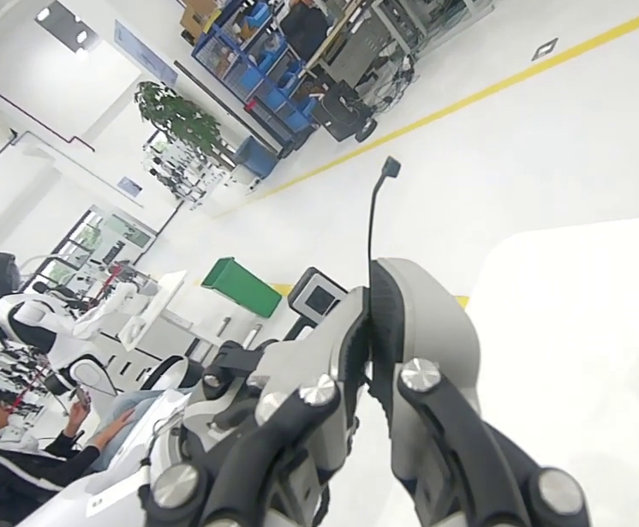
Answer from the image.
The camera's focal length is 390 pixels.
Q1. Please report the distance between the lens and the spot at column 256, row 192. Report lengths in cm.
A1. 529 cm.

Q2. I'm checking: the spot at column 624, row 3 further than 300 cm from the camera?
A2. No.

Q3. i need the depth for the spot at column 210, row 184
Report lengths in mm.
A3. 6115 mm.

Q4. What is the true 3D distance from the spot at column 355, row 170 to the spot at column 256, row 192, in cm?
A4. 238 cm.

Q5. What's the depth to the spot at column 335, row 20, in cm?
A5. 378 cm.

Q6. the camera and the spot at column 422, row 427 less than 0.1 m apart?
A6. Yes.

